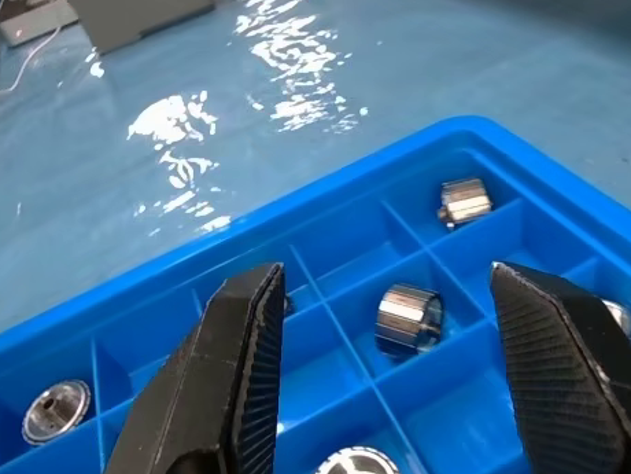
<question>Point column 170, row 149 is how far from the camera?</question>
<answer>around 486 millimetres</answer>
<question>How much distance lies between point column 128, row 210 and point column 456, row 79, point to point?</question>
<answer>around 283 millimetres</answer>
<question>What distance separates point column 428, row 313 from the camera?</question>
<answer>around 232 millimetres</answer>
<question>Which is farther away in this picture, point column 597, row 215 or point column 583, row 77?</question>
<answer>point column 583, row 77</answer>
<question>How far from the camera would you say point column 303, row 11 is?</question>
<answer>around 637 millimetres</answer>
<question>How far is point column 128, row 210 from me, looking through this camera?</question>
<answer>around 431 millimetres</answer>
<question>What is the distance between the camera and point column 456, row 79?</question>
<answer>around 430 millimetres</answer>
